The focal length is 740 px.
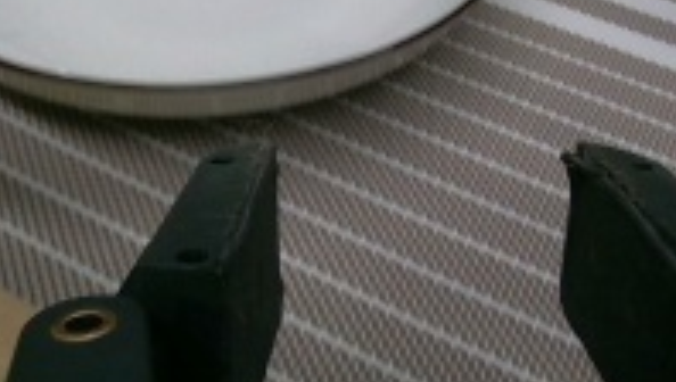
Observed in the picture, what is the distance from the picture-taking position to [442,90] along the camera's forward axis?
207 millimetres

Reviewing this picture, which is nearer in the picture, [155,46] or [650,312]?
[650,312]

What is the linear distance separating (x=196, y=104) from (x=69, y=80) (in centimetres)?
2.7

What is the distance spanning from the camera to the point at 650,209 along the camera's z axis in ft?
0.27

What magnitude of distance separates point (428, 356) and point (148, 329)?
0.10 metres

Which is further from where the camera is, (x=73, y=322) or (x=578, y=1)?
(x=578, y=1)

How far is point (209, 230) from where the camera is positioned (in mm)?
81

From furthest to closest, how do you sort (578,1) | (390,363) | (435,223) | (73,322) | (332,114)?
(578,1), (332,114), (435,223), (390,363), (73,322)

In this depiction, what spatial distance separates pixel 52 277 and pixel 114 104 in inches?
1.62

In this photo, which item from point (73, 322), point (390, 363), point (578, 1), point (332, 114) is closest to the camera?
point (73, 322)

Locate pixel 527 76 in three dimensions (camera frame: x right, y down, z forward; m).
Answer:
(0.055, -0.033, 0.212)

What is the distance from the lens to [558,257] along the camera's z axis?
174mm

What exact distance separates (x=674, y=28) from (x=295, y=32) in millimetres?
119

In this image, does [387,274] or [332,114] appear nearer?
[387,274]

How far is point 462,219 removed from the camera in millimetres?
180

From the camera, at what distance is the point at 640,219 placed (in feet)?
0.27

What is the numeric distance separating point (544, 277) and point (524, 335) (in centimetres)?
1.7

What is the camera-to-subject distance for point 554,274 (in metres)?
0.17

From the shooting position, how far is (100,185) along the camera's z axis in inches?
7.19

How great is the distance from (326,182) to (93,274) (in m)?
0.06

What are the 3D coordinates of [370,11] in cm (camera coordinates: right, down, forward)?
(1.0, -5.3, 21.7)

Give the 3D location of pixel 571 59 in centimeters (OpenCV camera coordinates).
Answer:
(7.0, -3.9, 21.8)

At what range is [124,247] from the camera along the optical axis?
6.77 inches
